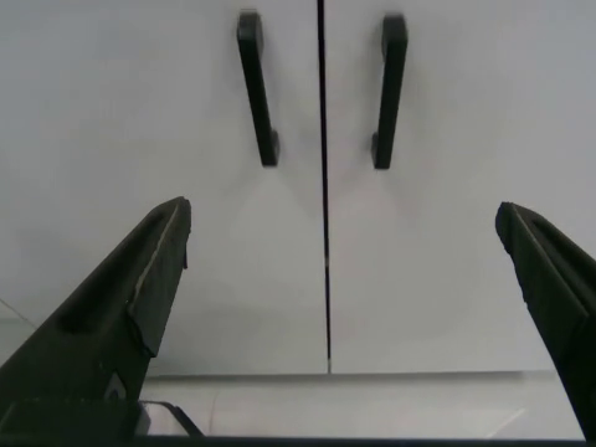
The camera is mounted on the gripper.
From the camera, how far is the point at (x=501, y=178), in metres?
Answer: The point at (x=501, y=178) sits about 0.298 metres away.
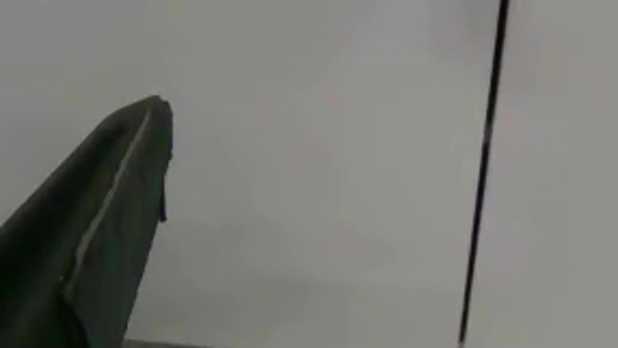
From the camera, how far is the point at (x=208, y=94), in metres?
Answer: The point at (x=208, y=94) sits about 0.378 metres away.
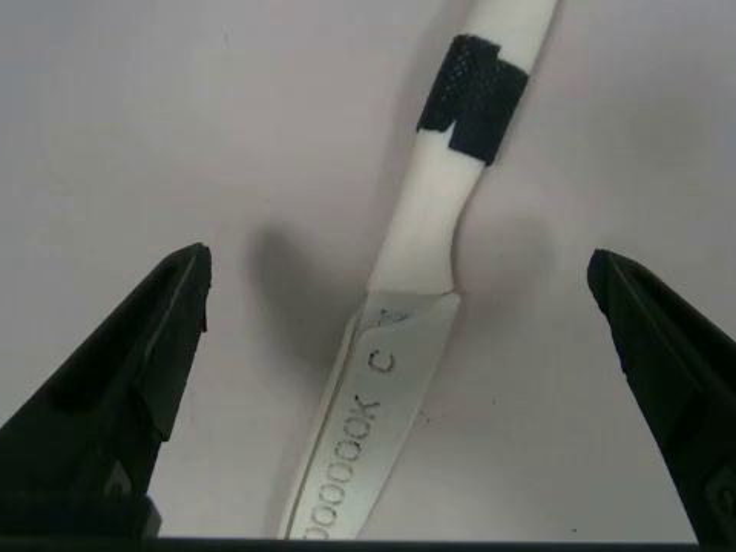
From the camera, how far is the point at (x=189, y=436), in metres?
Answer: The point at (x=189, y=436) sits about 0.159 metres away.
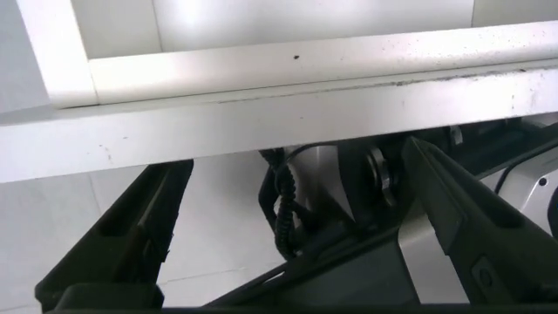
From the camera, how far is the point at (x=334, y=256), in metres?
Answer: The point at (x=334, y=256) sits about 0.256 metres away.
